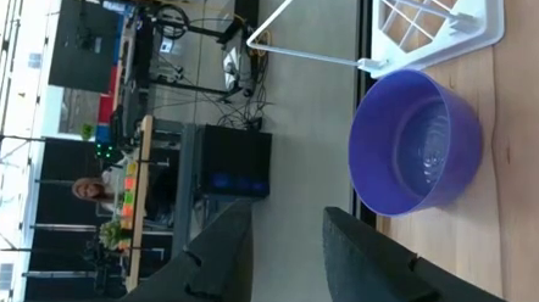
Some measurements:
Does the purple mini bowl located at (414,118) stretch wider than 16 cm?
No
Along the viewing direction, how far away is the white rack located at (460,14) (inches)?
Approx. 11.4 in
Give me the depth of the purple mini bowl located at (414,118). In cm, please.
Approx. 35.6 cm
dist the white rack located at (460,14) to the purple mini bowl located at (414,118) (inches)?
Approx. 3.9 in
